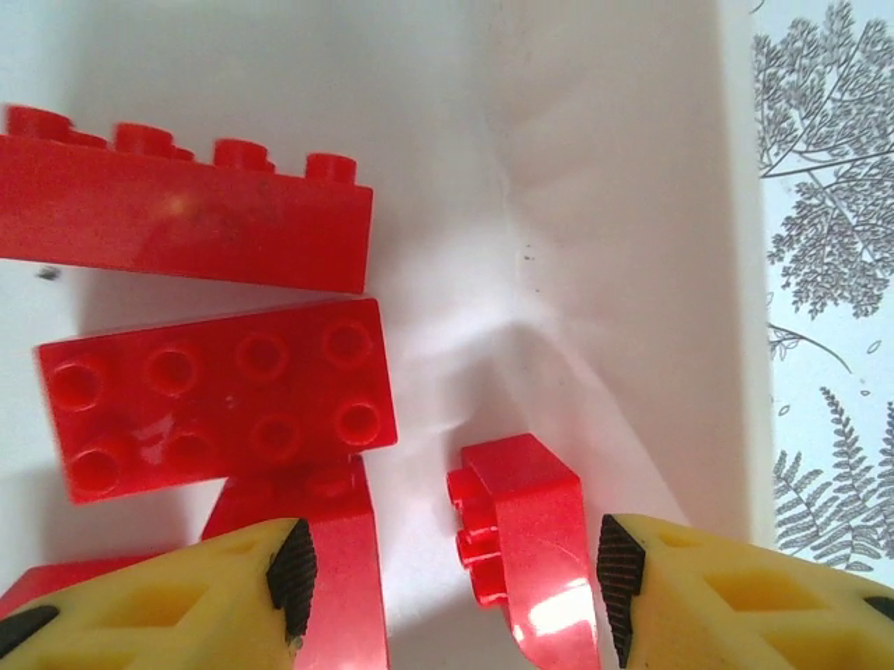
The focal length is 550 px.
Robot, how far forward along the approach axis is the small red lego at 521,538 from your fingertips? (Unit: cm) Something like 1.5 centimeters.
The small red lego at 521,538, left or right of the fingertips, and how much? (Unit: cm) Roughly 1.4 centimeters to the right.
